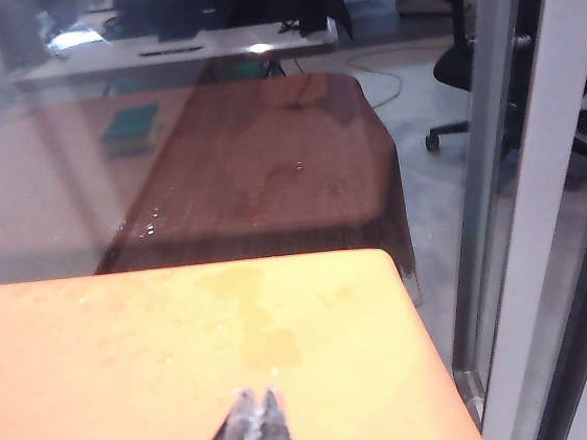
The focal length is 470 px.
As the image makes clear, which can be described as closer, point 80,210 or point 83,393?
point 83,393

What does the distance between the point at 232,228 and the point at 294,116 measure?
29.5 centimetres

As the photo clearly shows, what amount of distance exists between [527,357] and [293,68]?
26.88 inches

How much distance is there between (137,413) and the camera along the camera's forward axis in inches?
13.59

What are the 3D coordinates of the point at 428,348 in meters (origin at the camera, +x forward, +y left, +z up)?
(0.358, -0.101, -0.097)

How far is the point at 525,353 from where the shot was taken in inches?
18.71

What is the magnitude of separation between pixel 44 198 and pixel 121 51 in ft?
1.685

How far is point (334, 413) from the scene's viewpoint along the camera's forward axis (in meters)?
0.324

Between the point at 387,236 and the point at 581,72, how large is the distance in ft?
0.826

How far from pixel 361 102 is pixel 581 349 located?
46.1 cm

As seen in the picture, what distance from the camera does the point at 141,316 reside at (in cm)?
42.5

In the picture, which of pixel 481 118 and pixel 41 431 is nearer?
pixel 41 431

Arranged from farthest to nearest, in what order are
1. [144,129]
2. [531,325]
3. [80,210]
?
[144,129] > [80,210] > [531,325]

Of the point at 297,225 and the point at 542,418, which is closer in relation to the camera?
the point at 297,225

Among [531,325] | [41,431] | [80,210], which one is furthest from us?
[80,210]

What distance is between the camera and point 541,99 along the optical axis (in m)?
0.324

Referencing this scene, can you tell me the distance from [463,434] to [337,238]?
234 millimetres

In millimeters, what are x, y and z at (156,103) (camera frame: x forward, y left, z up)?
(877, 251, 213)

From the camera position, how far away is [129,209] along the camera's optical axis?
1.921 ft

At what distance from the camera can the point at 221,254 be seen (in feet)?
1.618

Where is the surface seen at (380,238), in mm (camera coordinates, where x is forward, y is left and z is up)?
(505, -93, -20)

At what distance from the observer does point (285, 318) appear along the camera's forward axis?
400 millimetres

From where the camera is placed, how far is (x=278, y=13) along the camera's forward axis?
3.342 feet
